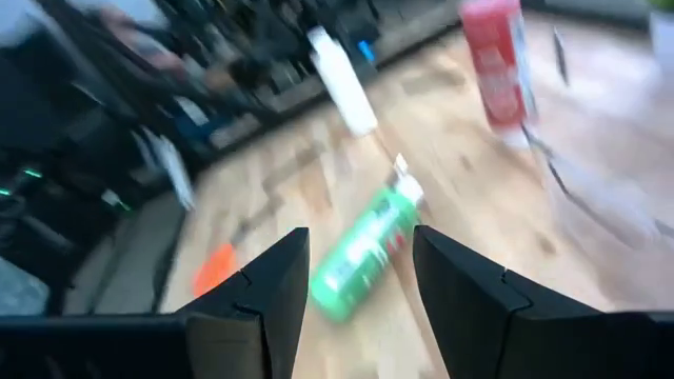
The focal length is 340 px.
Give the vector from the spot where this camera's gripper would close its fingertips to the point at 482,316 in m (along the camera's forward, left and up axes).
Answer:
(-0.043, -0.018, -0.007)

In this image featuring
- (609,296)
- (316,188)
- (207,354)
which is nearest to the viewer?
(207,354)

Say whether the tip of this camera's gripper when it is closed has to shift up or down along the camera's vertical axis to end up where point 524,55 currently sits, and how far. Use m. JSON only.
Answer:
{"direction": "up", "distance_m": 0.143}

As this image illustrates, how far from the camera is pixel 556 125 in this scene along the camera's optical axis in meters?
0.383

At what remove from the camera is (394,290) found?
324 mm

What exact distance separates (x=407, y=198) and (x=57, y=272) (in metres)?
2.873

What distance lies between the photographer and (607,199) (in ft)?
0.957

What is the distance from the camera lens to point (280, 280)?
0.233 feet

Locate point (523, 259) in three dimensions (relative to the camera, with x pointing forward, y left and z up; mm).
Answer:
(287, -159, -62)

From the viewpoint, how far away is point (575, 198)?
1.005 feet

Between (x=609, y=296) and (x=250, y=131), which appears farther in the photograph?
(x=250, y=131)

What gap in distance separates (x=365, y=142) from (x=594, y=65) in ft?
1.029

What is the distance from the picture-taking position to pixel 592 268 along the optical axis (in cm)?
25.7

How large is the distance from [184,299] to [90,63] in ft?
1.539

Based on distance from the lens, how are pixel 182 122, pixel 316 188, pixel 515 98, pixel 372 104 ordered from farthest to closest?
pixel 182 122 → pixel 372 104 → pixel 316 188 → pixel 515 98

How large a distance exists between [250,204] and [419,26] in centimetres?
55.4

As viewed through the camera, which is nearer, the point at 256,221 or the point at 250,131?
the point at 256,221

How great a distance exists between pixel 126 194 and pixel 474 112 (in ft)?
2.532

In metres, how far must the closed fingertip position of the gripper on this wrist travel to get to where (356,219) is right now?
0.313

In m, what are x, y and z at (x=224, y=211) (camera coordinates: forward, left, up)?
(0.591, 0.192, -0.043)

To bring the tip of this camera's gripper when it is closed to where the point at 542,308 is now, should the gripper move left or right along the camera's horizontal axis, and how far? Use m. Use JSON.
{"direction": "right", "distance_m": 0.025}

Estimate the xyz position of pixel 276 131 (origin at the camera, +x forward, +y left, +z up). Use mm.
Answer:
(746, 129, 119)

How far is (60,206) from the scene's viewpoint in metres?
0.686

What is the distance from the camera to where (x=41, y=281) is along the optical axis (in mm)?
2162

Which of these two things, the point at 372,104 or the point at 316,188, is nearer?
the point at 316,188

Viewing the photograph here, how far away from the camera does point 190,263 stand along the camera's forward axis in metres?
0.520

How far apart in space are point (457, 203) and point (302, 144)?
0.351m
